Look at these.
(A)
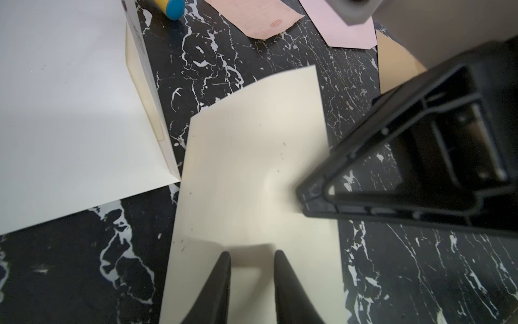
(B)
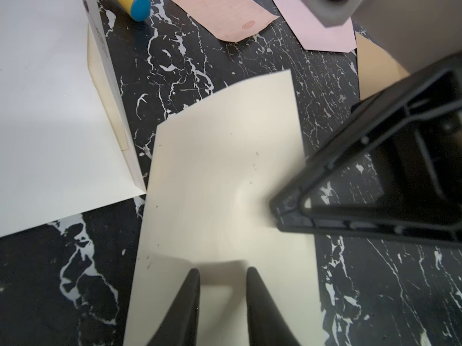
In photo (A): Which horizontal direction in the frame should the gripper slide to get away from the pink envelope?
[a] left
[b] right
[a] left
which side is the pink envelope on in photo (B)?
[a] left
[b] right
[b] right
